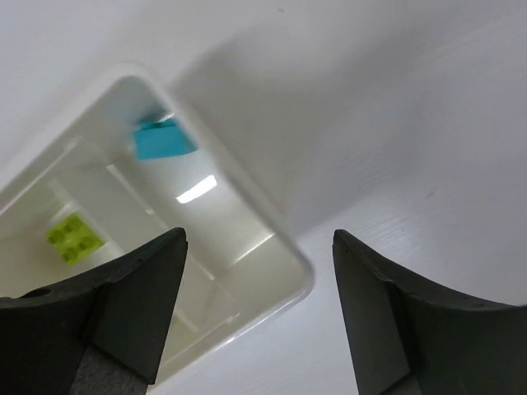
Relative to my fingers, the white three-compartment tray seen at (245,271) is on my left.
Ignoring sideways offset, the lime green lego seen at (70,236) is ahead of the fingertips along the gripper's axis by 46 millimeters.
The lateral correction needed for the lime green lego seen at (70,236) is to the left.
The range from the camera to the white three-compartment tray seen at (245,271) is 235 millimeters.
